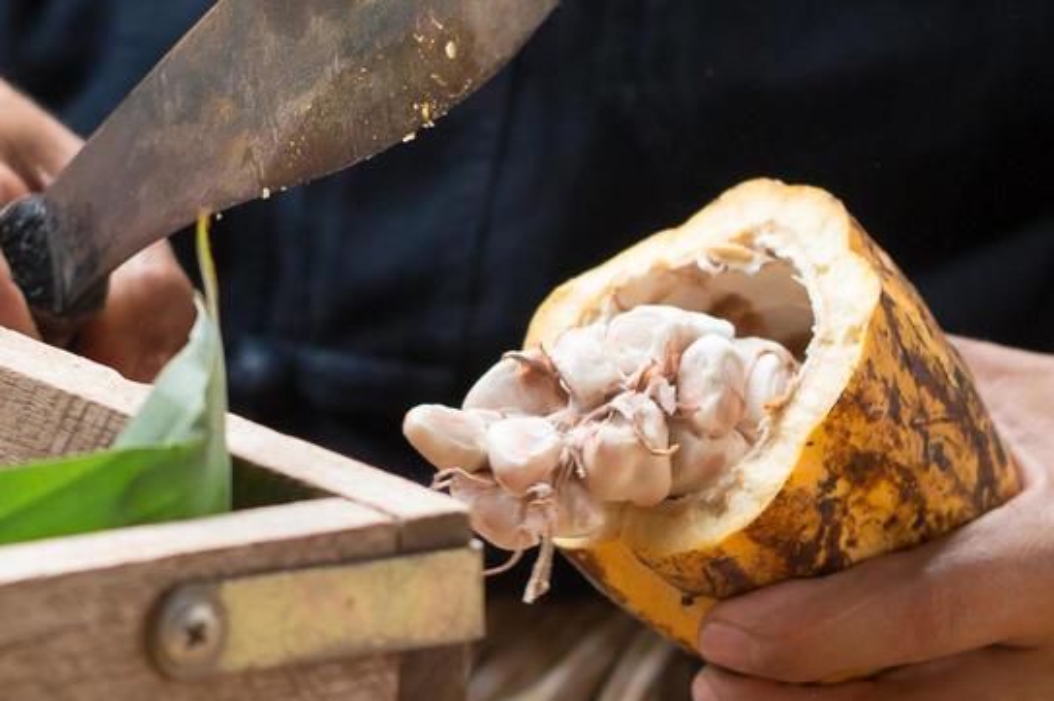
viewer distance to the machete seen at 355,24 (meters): 0.983
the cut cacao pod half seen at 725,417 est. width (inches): 3.3
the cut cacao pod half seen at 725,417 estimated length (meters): 0.127
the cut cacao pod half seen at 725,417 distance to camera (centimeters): 99.0
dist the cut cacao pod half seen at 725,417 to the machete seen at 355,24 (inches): 4.8
